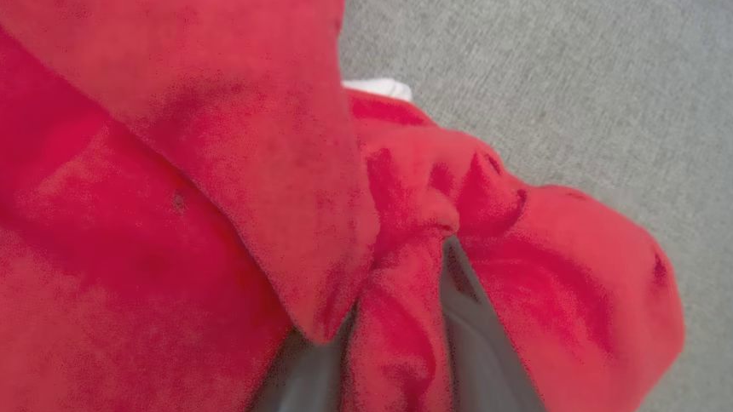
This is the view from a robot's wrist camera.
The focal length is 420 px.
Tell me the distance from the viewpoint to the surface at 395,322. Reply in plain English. The camera sees the surface at 395,322 at a depth of 8.2 centimetres.
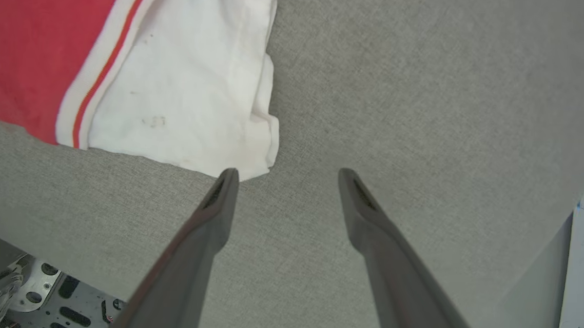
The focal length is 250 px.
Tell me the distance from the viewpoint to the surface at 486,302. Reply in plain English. The camera sees the surface at 486,302 at a depth of 25.7 centimetres.
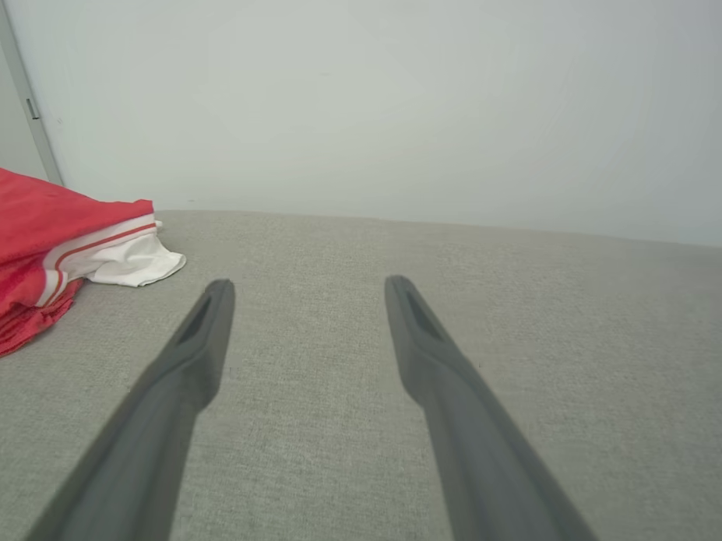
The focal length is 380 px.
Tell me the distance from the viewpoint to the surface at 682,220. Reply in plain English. The camera sees the surface at 682,220 at a depth of 68.0 centimetres.
